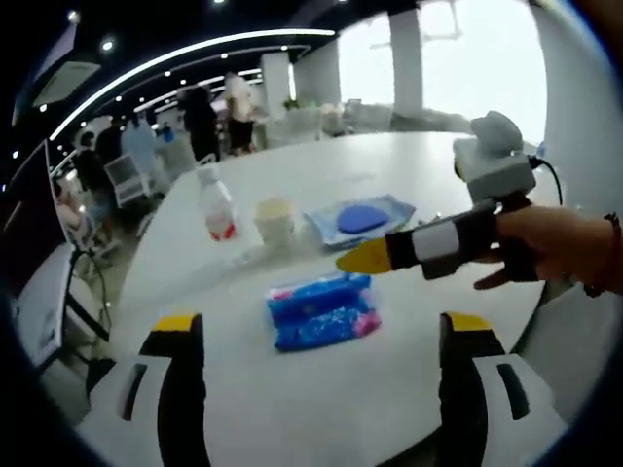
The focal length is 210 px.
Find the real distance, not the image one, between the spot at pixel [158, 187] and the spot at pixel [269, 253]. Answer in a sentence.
A straight line from the spot at pixel [158, 187] to the spot at pixel [269, 253] would be 96.3 inches long.

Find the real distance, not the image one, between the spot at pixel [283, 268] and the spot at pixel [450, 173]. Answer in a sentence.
A straight line from the spot at pixel [283, 268] to the spot at pixel [450, 173] would be 26.1 inches long.

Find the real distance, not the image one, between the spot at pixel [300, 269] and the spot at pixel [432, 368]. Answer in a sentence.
A straight line from the spot at pixel [300, 269] to the spot at pixel [432, 368] would be 9.5 inches long.

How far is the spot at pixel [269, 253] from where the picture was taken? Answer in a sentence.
The range from the camera to the spot at pixel [269, 253] is 14.1 inches.

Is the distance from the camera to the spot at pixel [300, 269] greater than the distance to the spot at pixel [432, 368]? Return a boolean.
true

